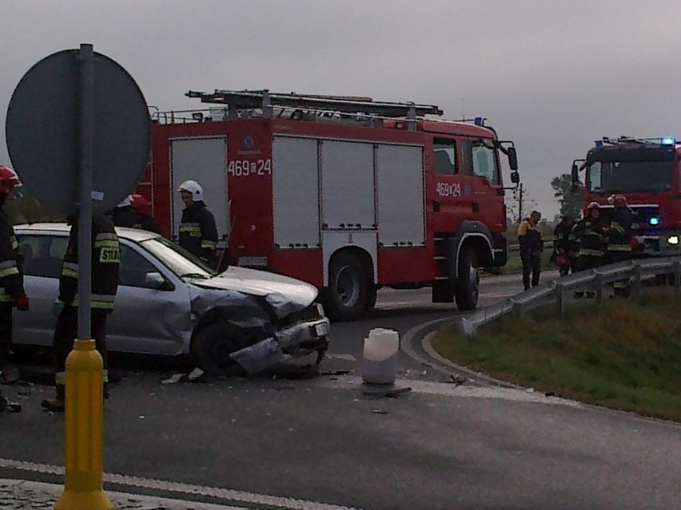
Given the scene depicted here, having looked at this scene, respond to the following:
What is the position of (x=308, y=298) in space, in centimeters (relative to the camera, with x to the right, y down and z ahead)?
(-30, 41, 1130)

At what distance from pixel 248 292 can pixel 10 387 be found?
221 cm

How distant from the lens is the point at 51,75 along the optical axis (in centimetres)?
582

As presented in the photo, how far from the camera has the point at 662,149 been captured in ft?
81.5

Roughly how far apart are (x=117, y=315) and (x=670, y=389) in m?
8.30

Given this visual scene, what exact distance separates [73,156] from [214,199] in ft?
34.9

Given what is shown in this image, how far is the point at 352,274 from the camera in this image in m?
17.2

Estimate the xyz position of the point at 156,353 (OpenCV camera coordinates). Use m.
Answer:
(-1.63, 0.88, 10.78)

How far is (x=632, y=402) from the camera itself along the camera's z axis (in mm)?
11242

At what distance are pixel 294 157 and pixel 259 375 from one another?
580 cm

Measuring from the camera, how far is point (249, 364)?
10734mm

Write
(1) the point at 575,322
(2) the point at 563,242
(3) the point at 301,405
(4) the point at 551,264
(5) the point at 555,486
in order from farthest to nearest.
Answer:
(4) the point at 551,264 → (2) the point at 563,242 → (1) the point at 575,322 → (3) the point at 301,405 → (5) the point at 555,486

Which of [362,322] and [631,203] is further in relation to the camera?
[631,203]

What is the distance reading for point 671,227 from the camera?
24.7 metres

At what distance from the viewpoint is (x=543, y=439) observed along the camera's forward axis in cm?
875

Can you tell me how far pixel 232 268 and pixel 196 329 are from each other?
1535 millimetres

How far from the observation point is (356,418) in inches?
362

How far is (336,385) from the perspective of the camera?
10.8 meters

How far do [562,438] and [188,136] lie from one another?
916cm

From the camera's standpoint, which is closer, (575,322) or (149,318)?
(149,318)

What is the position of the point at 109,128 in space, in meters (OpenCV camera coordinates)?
(-1.12, -0.62, 5.91)

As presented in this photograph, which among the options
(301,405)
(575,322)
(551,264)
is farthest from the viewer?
(551,264)

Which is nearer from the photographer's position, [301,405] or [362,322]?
[301,405]
